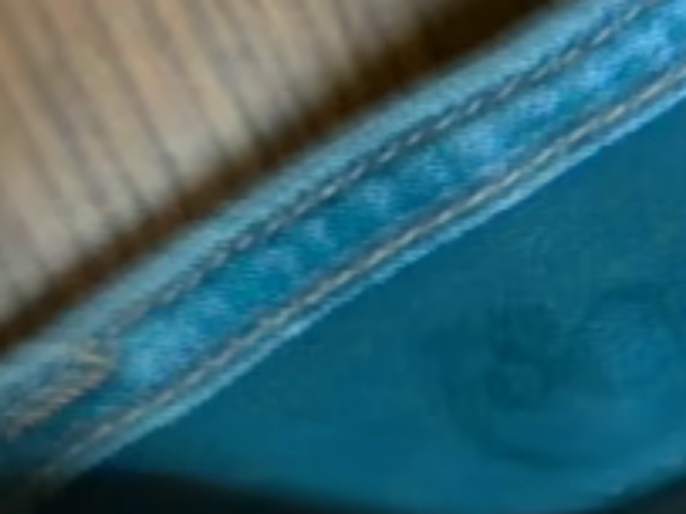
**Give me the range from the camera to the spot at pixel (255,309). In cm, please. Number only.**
9.1

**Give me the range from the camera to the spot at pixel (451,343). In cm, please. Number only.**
9.6

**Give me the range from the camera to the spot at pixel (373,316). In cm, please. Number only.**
9.4

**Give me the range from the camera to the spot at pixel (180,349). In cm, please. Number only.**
8.9

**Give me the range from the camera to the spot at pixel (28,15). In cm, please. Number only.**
8.7

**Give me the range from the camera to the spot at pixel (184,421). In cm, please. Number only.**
8.9

